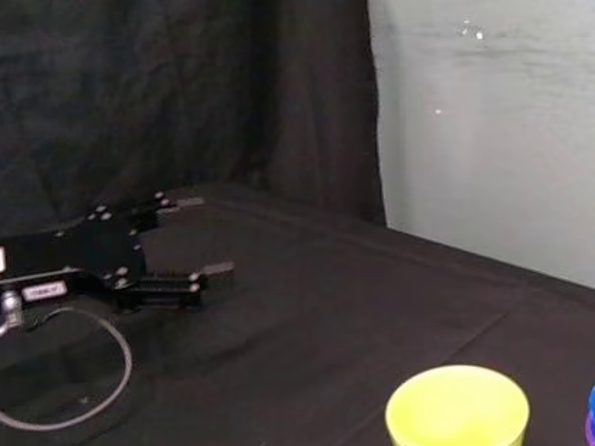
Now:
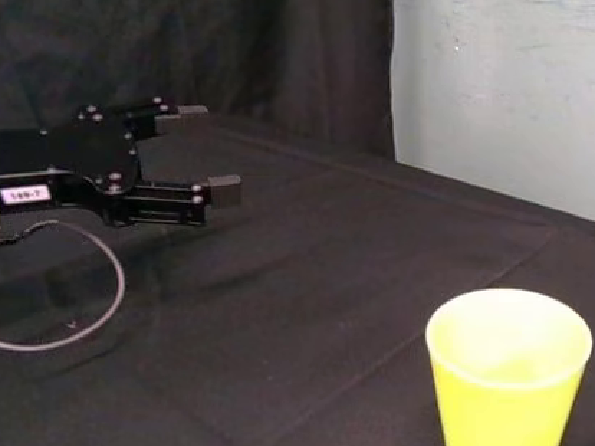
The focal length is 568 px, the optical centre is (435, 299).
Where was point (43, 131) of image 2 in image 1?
[59, 233]
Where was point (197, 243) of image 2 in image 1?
[197, 316]
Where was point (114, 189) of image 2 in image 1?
[121, 283]
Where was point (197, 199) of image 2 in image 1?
[194, 287]
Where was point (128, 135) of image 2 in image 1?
[133, 232]
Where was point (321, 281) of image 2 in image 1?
[310, 349]
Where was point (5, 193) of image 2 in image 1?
[26, 291]
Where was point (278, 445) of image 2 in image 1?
out of view
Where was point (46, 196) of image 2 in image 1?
[62, 291]
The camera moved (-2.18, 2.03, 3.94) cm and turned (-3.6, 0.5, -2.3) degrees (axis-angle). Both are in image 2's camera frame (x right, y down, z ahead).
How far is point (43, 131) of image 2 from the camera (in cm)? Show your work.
In image 1: (59, 233)
Lens distortion: small
With the camera's turn undone = (59, 233) rotated by (3.6, -0.5, 2.3) degrees = (52, 181)
Parallax in y = 181 - 131 = 50 px
Pixels from centre = 181 - 299 = -118 px
Depth = (focal length · move down - pixels from centre · move ahead) / parallax = (568 · 2.03 - (-118) · 3.94) / 50 = (1153.04 - (-464.92)) / 50 = 1617.96 / 50 = 32.4 cm
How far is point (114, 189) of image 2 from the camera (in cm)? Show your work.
In image 1: (121, 283)
Lens distortion: small
With the camera's turn undone = (121, 283) rotated by (3.6, -0.5, 2.3) degrees = (115, 234)
Parallax in y = 234 - 189 = 45 px
Pixels from centre = 234 - 299 = -65 px
Depth = (focal length · move down - pixels from centre · move ahead) / parallax = (568 · 2.03 - (-65) · 3.94) / 45 = (1153.04 - (-256.1)) / 45 = 1409.14 / 45 = 31.3 cm
